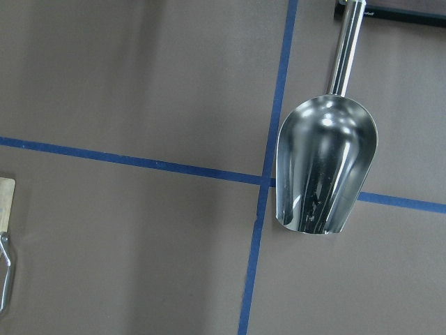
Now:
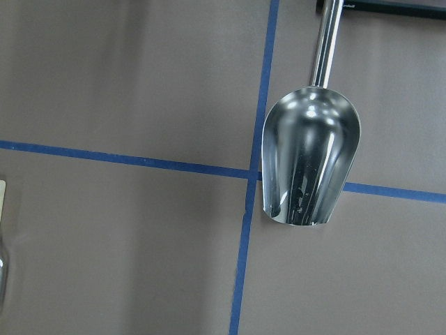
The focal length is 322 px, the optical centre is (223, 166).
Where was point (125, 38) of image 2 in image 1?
[140, 39]
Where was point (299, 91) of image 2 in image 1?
[316, 98]
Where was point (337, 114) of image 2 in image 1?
[354, 124]
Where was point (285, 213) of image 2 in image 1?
[297, 221]
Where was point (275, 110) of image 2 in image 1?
[291, 117]
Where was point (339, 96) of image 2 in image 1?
[357, 105]
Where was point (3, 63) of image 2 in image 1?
[15, 60]
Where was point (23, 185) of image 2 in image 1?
[32, 185]
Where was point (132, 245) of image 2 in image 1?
[141, 248]
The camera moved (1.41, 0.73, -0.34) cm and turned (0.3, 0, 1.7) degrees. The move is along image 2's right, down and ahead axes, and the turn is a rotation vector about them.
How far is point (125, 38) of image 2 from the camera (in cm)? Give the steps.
Same point in image 1: (140, 39)
Lens distortion: small
Without the rotation = (140, 39) rotated by (-0.3, 0, -1.7) degrees = (136, 43)
Disparity in x = 136 - 125 = 11 px
Pixels from centre = 136 - 223 = -87 px
Depth = (focal length * move right - pixels from centre * move ahead) / disparity = (322 * 1.41 - (-87) * (-0.34)) / 11 = (454.02 - 29.58) / 11 = 424.44 / 11 = 38.6 cm
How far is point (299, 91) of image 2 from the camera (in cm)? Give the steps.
Same point in image 1: (316, 98)
Lens distortion: small
Without the rotation = (316, 98) rotated by (-0.3, 0, -1.7) degrees = (314, 97)
Disparity in x = 314 - 299 = 15 px
Pixels from centre = 314 - 223 = 91 px
Depth = (focal length * move right - pixels from centre * move ahead) / disparity = (322 * 1.41 - 91 * (-0.34)) / 15 = (454.02 - (-30.94)) / 15 = 484.96 / 15 = 32.3 cm
